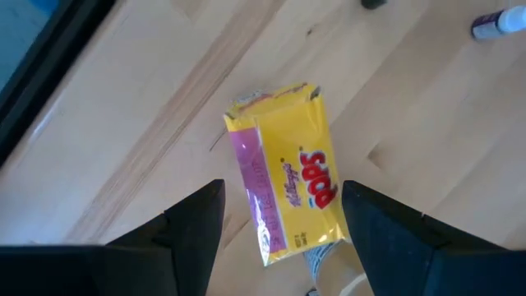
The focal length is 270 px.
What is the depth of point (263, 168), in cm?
10.8
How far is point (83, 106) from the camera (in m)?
0.211
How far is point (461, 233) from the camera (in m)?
0.065
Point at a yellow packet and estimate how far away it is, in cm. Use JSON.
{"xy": [276, 120], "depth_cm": 10.4}
